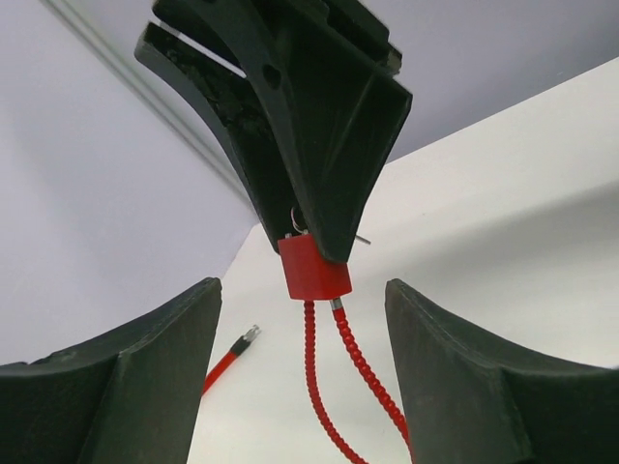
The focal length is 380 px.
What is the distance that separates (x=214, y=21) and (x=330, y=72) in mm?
46

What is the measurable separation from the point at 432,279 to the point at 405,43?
369 millimetres

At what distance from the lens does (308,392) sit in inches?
15.25

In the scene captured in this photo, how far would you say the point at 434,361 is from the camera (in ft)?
0.296

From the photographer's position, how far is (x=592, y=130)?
37.8cm

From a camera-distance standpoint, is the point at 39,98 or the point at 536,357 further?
the point at 39,98

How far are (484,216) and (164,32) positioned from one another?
347mm

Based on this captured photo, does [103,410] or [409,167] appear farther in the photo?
[409,167]

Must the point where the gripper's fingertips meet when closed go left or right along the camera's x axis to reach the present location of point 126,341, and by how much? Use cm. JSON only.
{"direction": "left", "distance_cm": 3.8}

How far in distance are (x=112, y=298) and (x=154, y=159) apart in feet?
0.915

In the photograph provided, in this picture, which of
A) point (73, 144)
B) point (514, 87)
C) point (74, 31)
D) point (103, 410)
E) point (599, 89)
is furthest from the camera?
point (74, 31)

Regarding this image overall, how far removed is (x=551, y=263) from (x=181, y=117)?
719 millimetres

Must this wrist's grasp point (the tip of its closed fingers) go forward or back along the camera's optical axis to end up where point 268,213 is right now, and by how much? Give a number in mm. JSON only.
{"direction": "forward", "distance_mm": 32}

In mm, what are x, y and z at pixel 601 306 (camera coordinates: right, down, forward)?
(202, 49, 259)

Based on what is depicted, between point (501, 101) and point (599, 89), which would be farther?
point (501, 101)

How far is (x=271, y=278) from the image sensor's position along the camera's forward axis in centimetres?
62.4

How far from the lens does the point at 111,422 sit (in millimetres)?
65

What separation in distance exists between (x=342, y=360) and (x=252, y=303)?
0.828 ft

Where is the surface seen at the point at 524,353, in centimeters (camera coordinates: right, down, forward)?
(4.5, 2.5, 7.8)

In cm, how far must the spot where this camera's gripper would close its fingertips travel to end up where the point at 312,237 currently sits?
2.1

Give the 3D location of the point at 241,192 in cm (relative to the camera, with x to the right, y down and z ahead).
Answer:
(-16.0, -10.1, 85.8)

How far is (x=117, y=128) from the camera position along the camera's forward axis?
0.690 meters

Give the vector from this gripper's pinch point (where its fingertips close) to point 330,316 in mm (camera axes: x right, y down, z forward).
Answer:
(26, 77, 301)

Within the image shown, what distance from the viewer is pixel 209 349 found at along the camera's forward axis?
0.426ft

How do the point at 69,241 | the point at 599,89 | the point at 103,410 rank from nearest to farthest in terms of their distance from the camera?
the point at 103,410 < the point at 599,89 < the point at 69,241

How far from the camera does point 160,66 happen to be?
0.164 m

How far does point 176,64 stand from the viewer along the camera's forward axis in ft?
0.522
